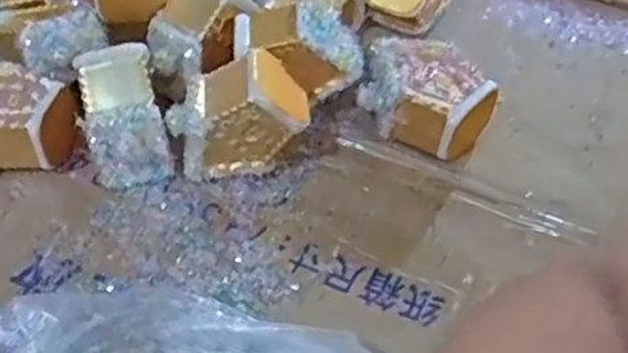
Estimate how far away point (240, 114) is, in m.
0.467
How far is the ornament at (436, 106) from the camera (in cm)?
50.9
